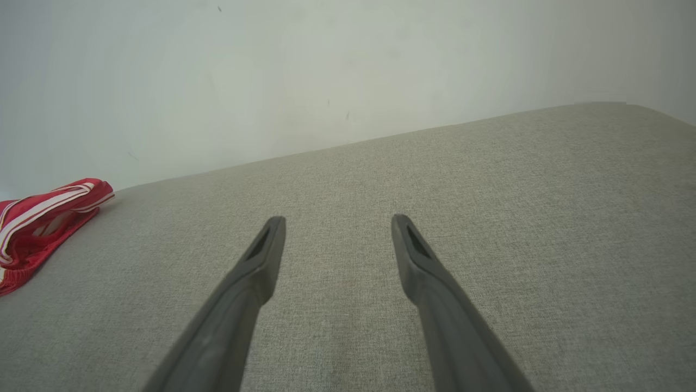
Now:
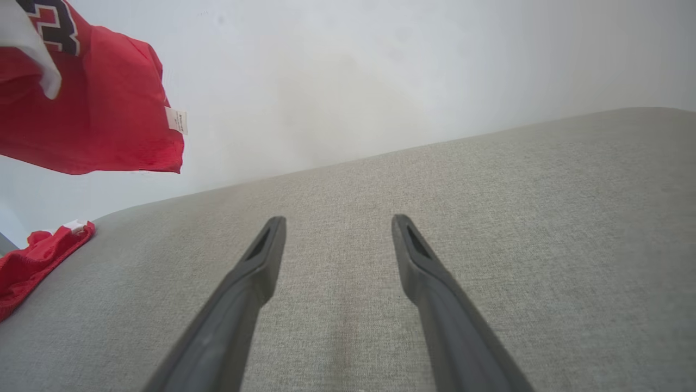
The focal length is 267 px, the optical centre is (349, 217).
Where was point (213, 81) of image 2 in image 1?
[212, 67]
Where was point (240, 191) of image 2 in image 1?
[240, 171]
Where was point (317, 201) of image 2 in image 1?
[311, 179]
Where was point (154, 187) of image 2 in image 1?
[152, 169]
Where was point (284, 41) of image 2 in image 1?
[280, 31]
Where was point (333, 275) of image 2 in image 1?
[325, 236]
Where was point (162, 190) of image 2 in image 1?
[160, 172]
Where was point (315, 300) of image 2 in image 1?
[310, 255]
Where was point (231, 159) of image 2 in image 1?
[228, 143]
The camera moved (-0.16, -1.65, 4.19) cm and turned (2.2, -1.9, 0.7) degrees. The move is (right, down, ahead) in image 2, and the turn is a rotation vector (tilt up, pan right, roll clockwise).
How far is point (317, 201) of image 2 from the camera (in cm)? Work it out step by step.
Match in image 1: (311, 179)
Lens distortion: small
With the camera's turn undone = (311, 179) rotated by (-2.2, 1.9, -0.7) degrees = (320, 190)
Disparity in y = 190 - 201 = -11 px
Pixels from centre = 190 - 217 = -27 px
Depth = (focal length × move down - pixels from centre × move ahead) / disparity = (267 × (-1.65) - (-27) × 4.19) / (-11) = (-440.55 - (-113.13)) / (-11) = -327.42 / (-11) = 29.8 cm
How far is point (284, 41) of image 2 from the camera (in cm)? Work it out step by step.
Match in image 1: (280, 31)
Lens distortion: small
With the camera's turn undone = (280, 31) rotated by (-2.2, 1.9, -0.7) degrees = (289, 48)
Disparity in y = 48 - 41 = 7 px, too small to triangulate
Depth by eye ≈ 43.7 cm
